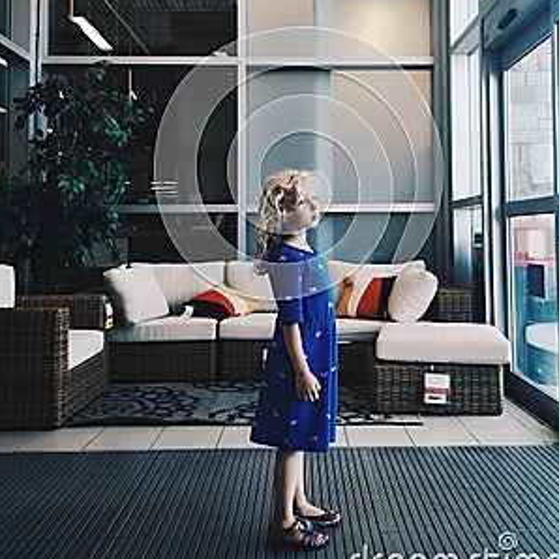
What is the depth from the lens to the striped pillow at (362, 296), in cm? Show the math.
Edges: (339, 294), (391, 294)
Physical size across the view ≈ 31.9 cm
Size in the image = 391 - 339 = 52 px
Focal length ≈ 990 px
Depth = focal length * physical size / size in the image = 990 * 31.9 / 52 = 607.3 cm
